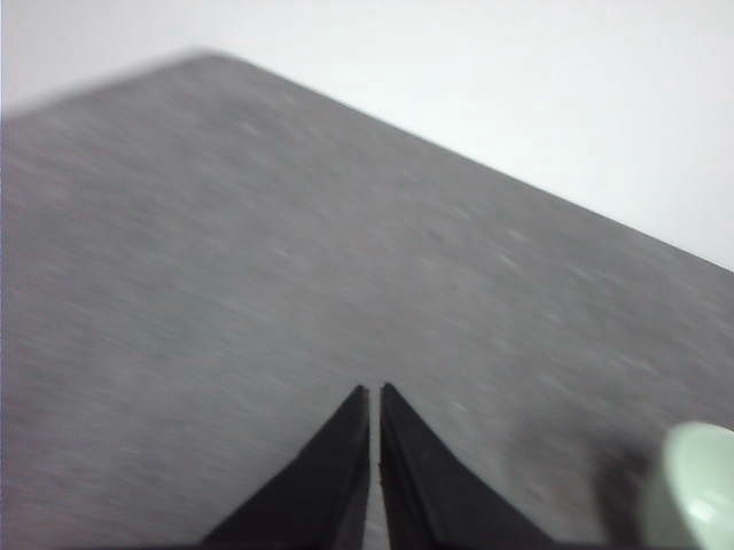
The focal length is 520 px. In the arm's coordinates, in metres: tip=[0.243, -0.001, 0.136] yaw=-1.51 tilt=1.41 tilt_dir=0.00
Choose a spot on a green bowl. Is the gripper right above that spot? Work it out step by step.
Green bowl: pixel (686, 510)
Where the gripper would land: below the picture
Error right in the picture ~ 0.169 m
Error up in the picture ~ 0.054 m
Picture right, in the arm's axes = (cos(yaw), sin(yaw)) = (cos(-1.51), sin(-1.51)) = (0.061, -0.998)
Picture up, in the arm's axes = (-sin(yaw), cos(yaw)) = (0.998, 0.061)
Move = error right * picture right + error up * picture up = 0.169 * (0.061, -0.998) + 0.054 * (0.998, 0.061) = (0.064, -0.165) m
Goal = tip + move = (0.243, -0.001) + (0.064, -0.165) = (0.307, -0.166) m
Length of the move = sqrt(0.064**2 + (-0.165)**2) = 0.177 m
Lined up (within 0.02 m)? 0.177 >= 0.02, so no
